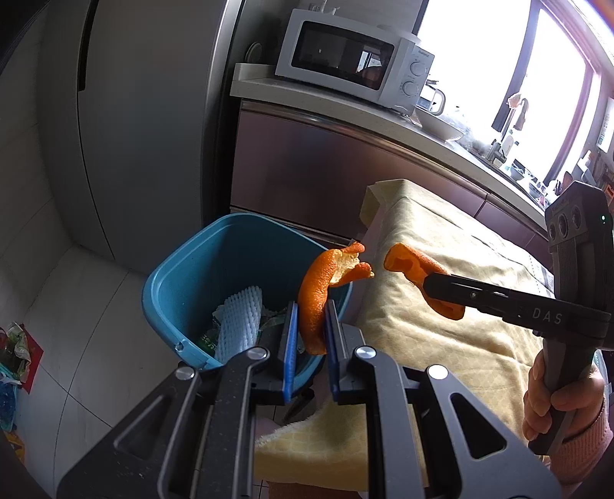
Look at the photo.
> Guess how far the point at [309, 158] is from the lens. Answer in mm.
~560 mm
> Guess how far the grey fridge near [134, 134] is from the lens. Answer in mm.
~438 mm
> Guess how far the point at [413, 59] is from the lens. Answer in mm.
~488 mm
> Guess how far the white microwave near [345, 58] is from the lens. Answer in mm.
~523 mm
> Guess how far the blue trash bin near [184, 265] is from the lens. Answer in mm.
~251 mm
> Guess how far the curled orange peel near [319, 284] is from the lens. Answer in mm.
~128 mm
